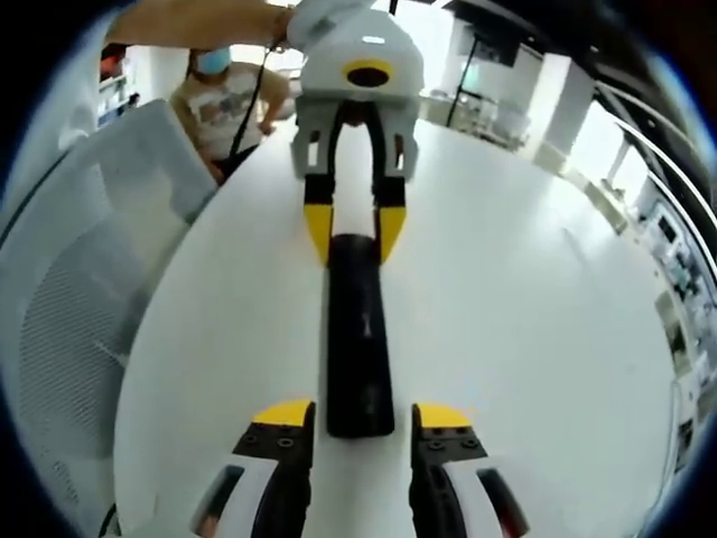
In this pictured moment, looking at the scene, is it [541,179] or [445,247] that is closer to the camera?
[445,247]

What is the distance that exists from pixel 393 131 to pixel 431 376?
17.4 centimetres

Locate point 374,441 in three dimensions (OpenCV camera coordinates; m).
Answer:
(0.009, 0.092, 0.122)

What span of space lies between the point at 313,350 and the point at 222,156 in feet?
3.27

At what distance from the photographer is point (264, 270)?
18.4 cm

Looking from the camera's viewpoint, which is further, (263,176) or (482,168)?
(482,168)

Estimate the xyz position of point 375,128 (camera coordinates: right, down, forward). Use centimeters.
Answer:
(1.2, -11.6, 14.4)

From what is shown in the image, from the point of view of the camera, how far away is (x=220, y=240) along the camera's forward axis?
0.20m

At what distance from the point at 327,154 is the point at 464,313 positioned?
0.16 m

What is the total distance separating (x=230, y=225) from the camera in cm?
21.0

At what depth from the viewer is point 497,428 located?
129mm

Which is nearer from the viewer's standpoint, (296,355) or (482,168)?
(296,355)

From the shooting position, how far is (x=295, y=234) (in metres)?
0.21

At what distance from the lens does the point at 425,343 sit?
0.16 meters

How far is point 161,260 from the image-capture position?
0.20m

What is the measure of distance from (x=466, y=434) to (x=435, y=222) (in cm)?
22.6

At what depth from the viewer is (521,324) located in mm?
183

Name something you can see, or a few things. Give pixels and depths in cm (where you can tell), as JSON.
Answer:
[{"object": "long black remote control", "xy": [359, 335], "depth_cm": 14.5}, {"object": "white table", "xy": [527, 293], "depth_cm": 20.8}, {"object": "person", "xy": [224, 95]}, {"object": "grey mesh chair", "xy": [80, 293]}]
